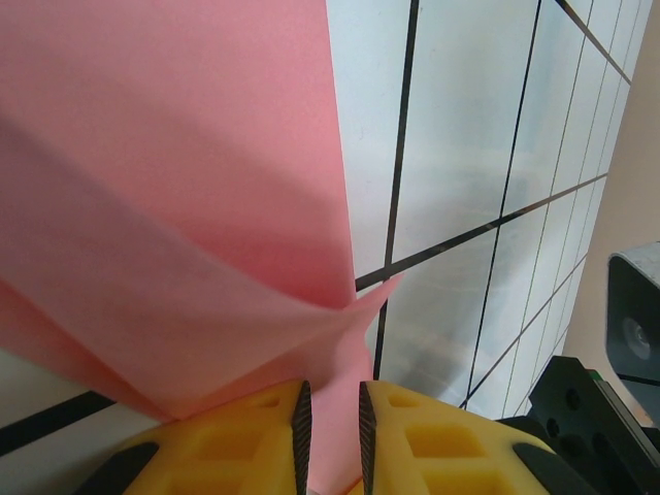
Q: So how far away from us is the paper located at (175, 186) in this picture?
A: Approximately 6.1 centimetres
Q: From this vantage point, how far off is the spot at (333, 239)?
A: Approximately 9.3 centimetres
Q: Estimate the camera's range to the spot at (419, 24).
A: Approximately 10.2 centimetres
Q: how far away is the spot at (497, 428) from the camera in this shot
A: Approximately 6.8 centimetres
